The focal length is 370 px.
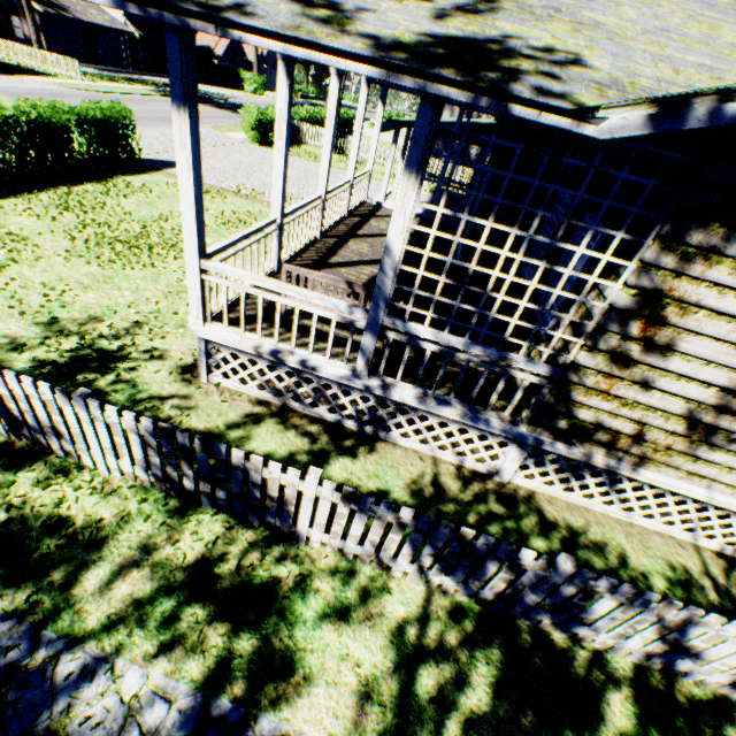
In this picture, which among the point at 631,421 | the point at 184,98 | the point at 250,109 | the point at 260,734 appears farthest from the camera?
the point at 250,109

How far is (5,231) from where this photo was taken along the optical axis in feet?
27.6

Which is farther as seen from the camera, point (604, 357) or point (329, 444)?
point (329, 444)

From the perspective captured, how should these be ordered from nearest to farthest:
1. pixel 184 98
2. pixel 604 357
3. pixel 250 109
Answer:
pixel 184 98
pixel 604 357
pixel 250 109

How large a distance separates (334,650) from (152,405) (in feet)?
13.3

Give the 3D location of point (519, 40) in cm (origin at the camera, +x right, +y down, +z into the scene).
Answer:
(134, -290, 326)

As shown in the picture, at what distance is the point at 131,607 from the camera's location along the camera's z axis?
3.50 metres

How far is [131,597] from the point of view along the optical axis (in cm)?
356

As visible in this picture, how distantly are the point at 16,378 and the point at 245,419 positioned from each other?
8.54ft

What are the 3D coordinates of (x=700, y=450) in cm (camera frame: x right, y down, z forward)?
(415, 102, 458)

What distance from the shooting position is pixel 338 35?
288 centimetres

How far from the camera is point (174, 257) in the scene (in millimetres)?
9094

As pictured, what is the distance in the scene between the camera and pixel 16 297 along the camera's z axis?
6.69 meters

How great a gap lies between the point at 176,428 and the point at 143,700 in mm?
2999

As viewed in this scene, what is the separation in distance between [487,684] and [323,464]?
2990 mm

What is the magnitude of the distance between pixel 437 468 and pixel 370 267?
5075 millimetres

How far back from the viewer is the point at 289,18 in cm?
295

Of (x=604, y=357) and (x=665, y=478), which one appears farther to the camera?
(x=665, y=478)

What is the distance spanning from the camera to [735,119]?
8.29 ft

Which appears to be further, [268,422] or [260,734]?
[268,422]

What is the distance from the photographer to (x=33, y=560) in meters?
3.62

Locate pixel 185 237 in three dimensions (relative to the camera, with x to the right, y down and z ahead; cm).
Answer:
(-229, -164, 462)

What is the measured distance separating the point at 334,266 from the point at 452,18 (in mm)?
5239
